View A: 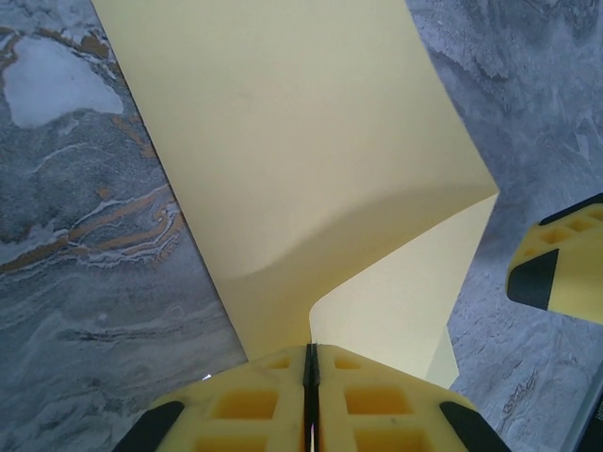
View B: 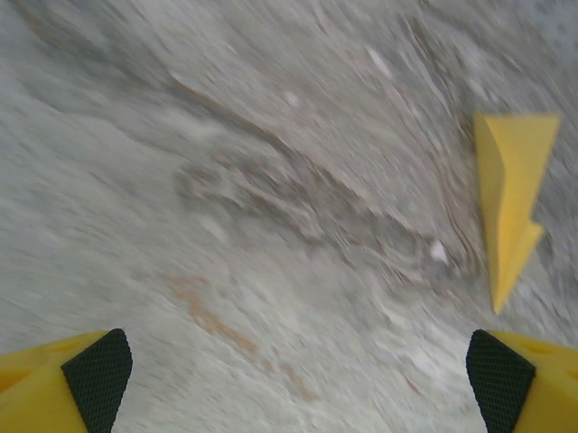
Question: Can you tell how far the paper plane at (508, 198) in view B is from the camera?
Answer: 32.5 cm.

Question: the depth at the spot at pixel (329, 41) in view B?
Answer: 29.6 cm.

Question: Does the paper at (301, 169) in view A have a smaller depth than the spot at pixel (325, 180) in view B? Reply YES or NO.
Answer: YES.

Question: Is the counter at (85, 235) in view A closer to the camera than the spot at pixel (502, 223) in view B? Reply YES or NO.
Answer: YES.

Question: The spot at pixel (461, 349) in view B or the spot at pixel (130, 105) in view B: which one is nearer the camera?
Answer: The spot at pixel (130, 105) in view B.

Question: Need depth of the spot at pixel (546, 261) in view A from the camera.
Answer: 15.3 cm.

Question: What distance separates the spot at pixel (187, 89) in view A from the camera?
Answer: 9.6 cm.

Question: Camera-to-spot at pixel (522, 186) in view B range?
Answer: 32.5 cm.

